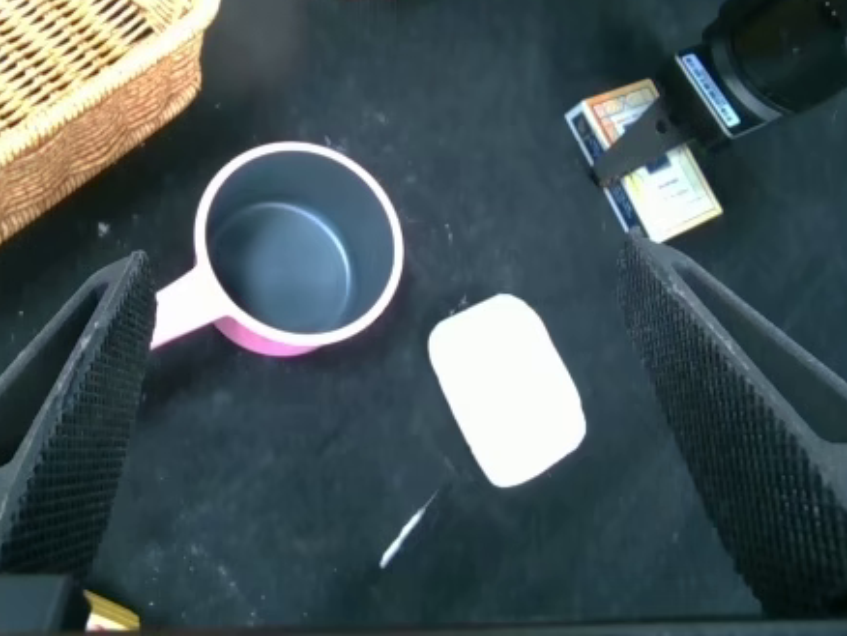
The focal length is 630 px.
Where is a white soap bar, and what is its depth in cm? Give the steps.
Pixel: (507, 385)
Edge pixels: (469, 310), (548, 467)
Span in the image = √((548 − 469)² + (467 − 310)²) = 176 px
Actual span ≈ 8.3 cm
Depth = focal length × actual span / span in the image = 630 × 8.3 / 176 = 29.7 cm
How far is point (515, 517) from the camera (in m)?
0.304
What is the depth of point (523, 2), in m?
0.398
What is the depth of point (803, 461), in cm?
7.2
